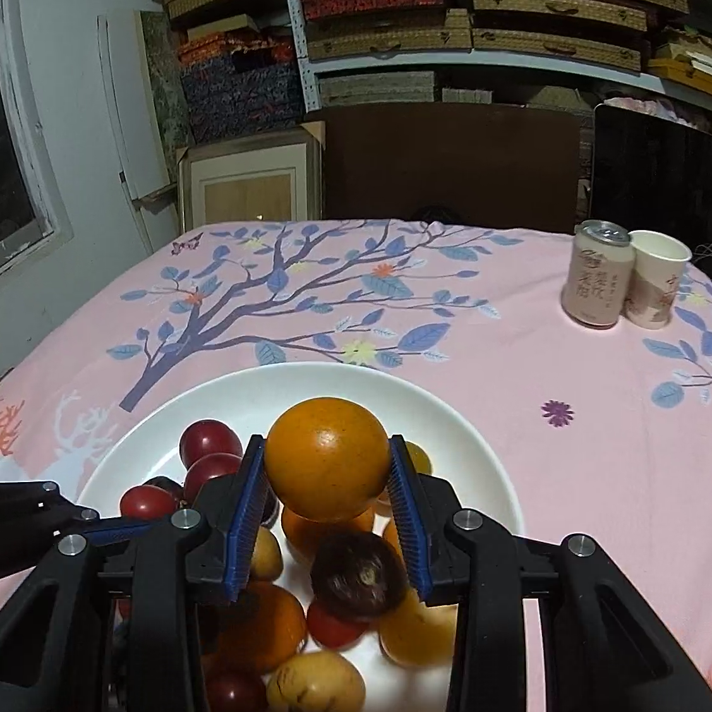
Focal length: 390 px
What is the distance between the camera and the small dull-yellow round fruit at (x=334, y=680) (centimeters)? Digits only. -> 10.8
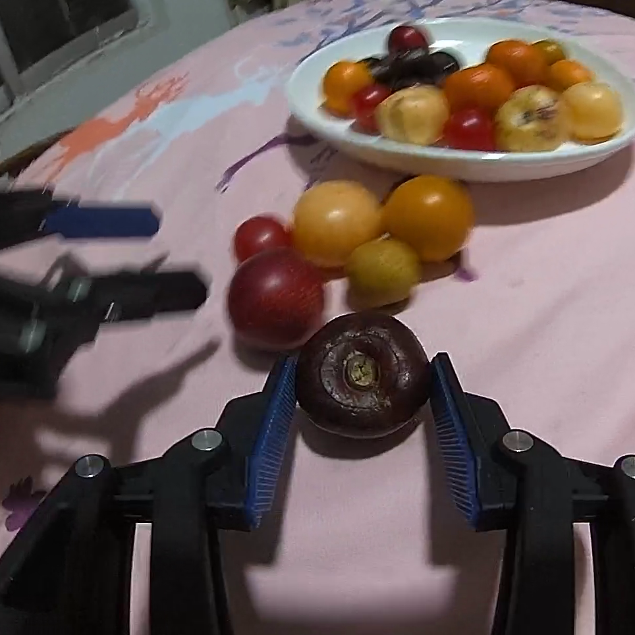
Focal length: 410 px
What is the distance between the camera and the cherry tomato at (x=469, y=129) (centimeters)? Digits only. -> 19.9
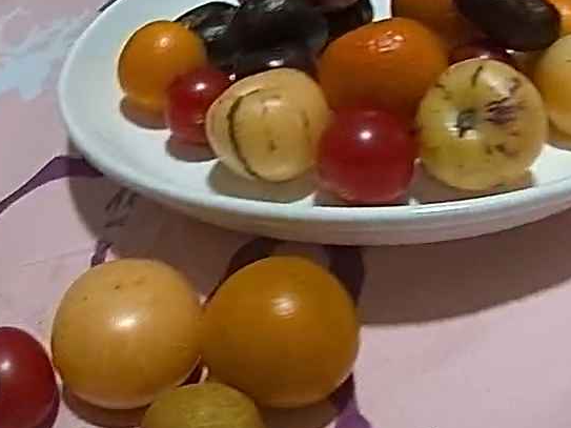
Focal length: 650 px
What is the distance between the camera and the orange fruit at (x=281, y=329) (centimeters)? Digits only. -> 14.6
